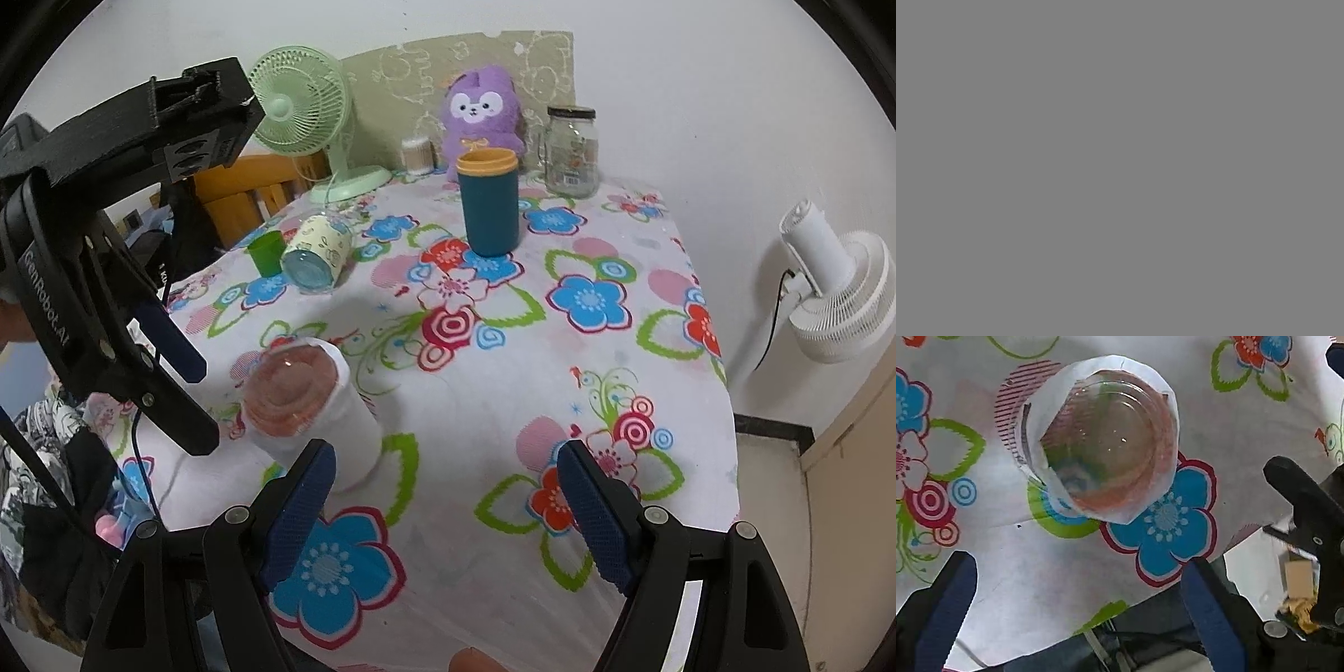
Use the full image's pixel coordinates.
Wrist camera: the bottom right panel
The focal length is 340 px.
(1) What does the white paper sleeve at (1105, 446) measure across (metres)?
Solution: approx. 0.064 m
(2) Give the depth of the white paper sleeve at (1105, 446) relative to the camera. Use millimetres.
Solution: approx. 130 mm
